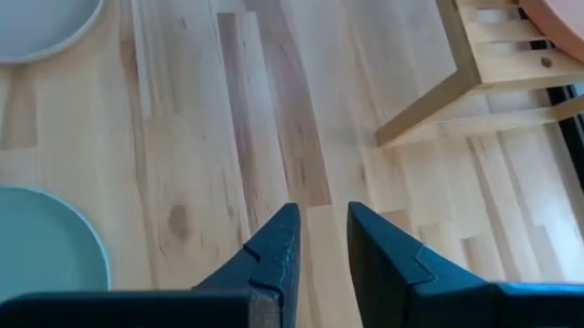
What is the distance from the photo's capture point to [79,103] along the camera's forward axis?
34.1 centimetres

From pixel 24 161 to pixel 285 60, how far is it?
0.905 feet

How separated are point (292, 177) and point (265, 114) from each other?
0.073 meters

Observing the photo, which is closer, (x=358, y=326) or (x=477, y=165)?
(x=358, y=326)

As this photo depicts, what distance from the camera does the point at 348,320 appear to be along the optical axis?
0.343m

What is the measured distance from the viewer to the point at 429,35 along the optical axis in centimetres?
43.8

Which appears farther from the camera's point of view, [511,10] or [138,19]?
[138,19]

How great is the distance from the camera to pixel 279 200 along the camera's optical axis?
357mm

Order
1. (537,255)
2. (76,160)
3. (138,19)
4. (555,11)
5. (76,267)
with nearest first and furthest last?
1. (555,11)
2. (76,267)
3. (76,160)
4. (138,19)
5. (537,255)

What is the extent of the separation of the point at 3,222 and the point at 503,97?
21.70 inches

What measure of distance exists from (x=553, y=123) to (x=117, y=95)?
0.519 m

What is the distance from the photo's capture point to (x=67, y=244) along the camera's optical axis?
0.310 metres

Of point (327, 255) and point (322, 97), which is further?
point (322, 97)

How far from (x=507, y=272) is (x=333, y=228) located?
8.10 inches

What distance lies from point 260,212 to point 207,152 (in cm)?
8.0

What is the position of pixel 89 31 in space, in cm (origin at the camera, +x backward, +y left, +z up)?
(-35.8, 21.1, 13.8)

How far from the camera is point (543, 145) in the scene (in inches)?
17.00

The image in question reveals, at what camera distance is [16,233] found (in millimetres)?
304

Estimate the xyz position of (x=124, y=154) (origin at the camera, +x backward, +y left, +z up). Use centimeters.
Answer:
(-33.8, 16.3, 0.9)

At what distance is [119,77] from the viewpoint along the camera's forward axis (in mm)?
354

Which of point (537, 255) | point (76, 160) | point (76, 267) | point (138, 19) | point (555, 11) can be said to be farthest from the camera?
point (537, 255)

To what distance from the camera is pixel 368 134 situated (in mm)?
392

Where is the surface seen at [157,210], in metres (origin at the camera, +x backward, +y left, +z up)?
(-0.333, 0.128, -0.045)
